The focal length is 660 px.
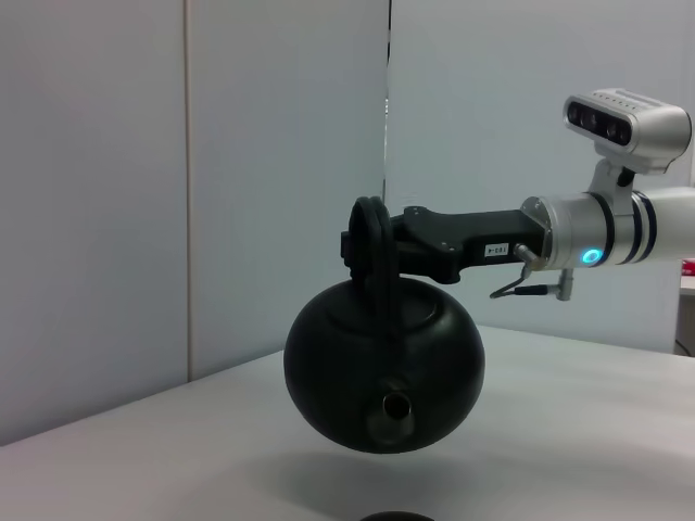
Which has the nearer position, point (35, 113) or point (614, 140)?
point (614, 140)

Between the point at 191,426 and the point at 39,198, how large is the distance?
221mm

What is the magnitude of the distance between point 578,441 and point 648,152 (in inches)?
9.60

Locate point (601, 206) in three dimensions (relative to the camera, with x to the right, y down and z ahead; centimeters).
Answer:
(17.9, -3.9, 45.8)

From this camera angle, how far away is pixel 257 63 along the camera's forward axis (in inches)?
28.51

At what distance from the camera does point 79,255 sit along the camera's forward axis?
556mm

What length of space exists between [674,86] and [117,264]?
2.179 feet

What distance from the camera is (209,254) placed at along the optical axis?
0.688 m

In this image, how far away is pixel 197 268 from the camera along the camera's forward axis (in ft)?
2.213

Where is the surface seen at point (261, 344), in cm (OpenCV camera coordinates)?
(-9.3, 9.6, 77.8)

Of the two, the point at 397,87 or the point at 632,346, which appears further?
the point at 397,87

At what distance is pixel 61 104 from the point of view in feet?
1.733

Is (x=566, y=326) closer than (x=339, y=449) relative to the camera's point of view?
No

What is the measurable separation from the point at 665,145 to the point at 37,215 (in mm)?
451

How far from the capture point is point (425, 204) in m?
0.982

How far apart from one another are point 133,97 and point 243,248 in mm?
210

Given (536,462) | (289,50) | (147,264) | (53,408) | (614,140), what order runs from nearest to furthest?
1. (614,140)
2. (536,462)
3. (53,408)
4. (147,264)
5. (289,50)

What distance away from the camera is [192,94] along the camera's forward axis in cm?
64.5

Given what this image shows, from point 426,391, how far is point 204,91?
417 mm

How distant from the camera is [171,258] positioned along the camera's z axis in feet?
2.112

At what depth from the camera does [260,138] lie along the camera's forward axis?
0.741 meters

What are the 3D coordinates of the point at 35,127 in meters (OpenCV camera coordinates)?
(-0.233, -0.104, 0.511)

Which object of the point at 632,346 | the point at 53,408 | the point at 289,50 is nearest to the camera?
the point at 53,408
